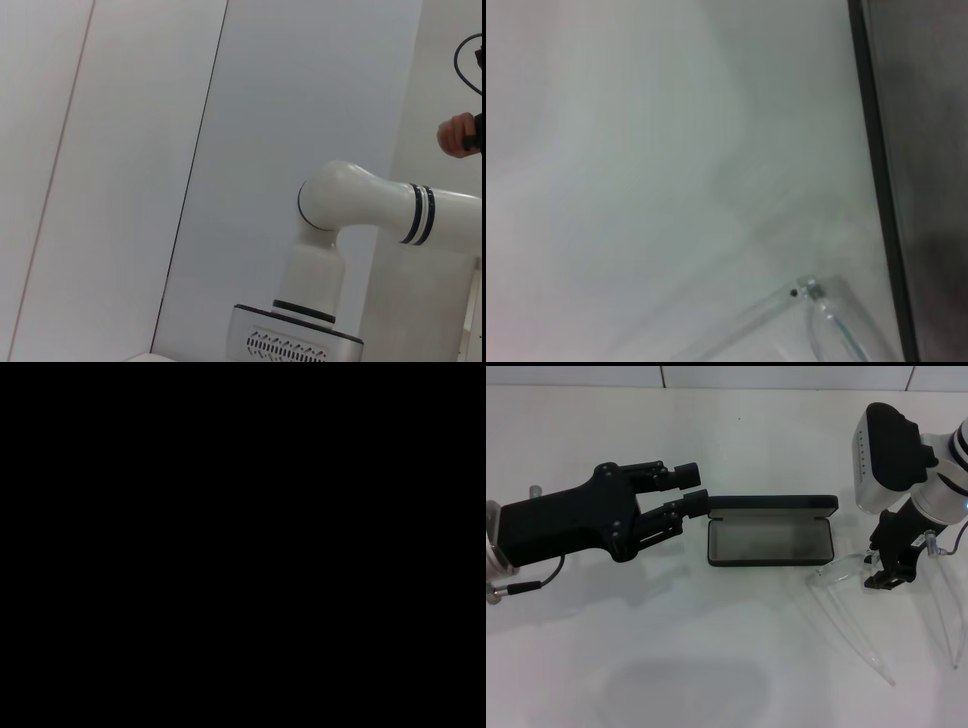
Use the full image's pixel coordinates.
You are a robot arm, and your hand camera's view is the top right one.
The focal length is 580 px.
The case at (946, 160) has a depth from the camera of 22 centimetres.
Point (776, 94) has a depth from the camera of 23 centimetres.
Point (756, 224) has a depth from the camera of 22 centimetres.
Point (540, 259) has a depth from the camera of 22 centimetres.
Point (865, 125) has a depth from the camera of 23 centimetres.
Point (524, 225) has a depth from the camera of 22 centimetres.
